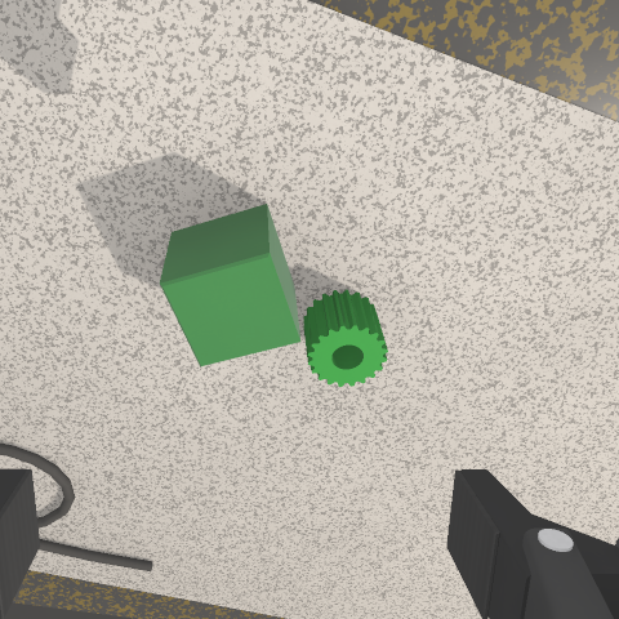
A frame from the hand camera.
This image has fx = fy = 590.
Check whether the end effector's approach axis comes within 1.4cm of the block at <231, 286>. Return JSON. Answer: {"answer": false}
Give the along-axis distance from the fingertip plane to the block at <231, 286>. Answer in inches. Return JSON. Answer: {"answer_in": 2.6}
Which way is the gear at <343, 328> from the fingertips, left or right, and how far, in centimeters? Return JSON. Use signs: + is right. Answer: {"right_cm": 3.2}
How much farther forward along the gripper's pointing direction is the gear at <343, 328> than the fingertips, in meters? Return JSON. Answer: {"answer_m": 0.084}
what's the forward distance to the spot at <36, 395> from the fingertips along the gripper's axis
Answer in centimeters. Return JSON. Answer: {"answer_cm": 12.1}
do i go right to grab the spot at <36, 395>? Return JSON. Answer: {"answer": false}
